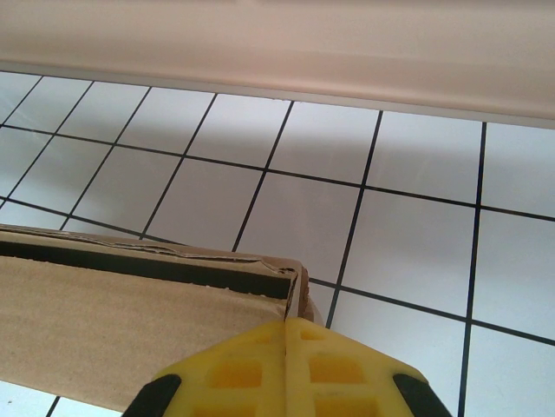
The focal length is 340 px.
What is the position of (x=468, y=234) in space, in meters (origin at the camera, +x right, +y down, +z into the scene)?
(0.161, 0.018, 0.286)

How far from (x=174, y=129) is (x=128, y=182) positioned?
3.26 inches

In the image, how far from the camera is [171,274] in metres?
0.117

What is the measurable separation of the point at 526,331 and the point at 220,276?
0.248 metres

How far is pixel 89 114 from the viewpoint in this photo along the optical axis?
451 millimetres

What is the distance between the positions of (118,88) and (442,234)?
44.1 cm

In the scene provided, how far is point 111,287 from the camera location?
4.81 inches

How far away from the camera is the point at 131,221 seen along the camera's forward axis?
1.168 feet

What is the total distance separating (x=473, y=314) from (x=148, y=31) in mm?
460

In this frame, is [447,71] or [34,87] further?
[34,87]

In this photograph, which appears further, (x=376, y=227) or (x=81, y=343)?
(x=376, y=227)

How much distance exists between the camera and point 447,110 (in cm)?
35.2

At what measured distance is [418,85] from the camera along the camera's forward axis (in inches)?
14.16

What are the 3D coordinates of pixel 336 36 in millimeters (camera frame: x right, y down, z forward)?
(60, -178, 345)

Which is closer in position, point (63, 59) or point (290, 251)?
point (290, 251)

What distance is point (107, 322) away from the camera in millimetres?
121

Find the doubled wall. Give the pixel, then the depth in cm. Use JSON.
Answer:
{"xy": [130, 271], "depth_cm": 12.1}

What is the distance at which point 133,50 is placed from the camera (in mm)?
457
